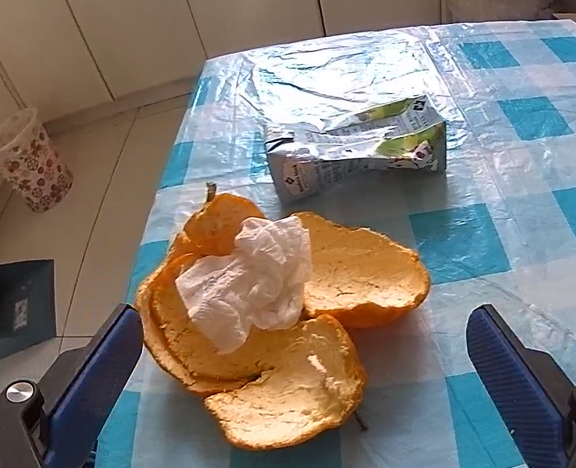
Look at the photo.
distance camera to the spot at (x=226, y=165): 32.5 cm
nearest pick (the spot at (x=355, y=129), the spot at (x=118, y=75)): the spot at (x=355, y=129)
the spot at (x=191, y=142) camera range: 35.5 cm
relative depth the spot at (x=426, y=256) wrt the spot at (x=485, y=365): 14.0 cm
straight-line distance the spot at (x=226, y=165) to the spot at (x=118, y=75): 108.3 cm
